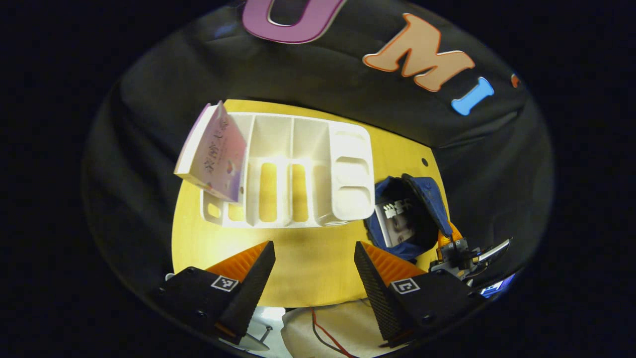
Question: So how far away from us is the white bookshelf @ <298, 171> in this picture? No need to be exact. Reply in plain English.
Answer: Looks like 454 millimeters.

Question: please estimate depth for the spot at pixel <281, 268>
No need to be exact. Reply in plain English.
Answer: Looks like 332 millimeters.

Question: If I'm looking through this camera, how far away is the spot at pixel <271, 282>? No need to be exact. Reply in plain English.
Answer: Approximately 307 millimeters.

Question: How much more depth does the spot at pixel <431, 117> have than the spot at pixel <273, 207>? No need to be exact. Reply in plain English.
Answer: 94 millimeters behind.

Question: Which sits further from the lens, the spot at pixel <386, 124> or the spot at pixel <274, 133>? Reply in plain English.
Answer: The spot at pixel <386, 124> is the farther one.

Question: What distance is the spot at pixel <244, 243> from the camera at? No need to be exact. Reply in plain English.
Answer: 327 millimeters or so.

